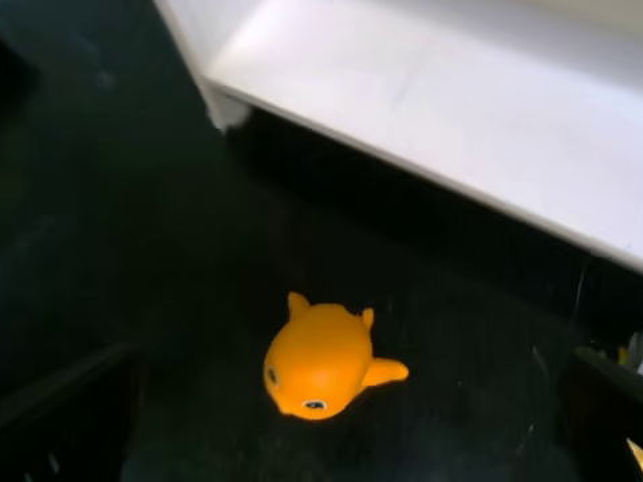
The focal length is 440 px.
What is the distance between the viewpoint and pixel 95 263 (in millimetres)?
424

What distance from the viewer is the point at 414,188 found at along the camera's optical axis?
422 millimetres

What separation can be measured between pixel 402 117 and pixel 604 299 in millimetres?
234

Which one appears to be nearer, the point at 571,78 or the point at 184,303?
the point at 571,78

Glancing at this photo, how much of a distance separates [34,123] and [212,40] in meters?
0.27

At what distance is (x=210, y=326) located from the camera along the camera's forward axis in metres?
0.39

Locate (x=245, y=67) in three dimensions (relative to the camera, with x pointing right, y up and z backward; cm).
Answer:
(-6.6, 15.3, -38.2)

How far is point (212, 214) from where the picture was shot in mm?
434

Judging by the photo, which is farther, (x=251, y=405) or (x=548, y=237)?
(x=548, y=237)

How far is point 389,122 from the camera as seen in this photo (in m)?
0.35

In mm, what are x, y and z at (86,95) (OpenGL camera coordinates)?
(-276, 171, -509)

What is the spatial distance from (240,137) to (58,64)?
27.0 centimetres

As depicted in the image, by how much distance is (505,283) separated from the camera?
1.250 ft

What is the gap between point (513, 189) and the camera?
12.42 inches

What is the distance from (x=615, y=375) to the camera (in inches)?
3.14

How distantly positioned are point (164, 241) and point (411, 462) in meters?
0.30

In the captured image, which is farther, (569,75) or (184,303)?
(184,303)
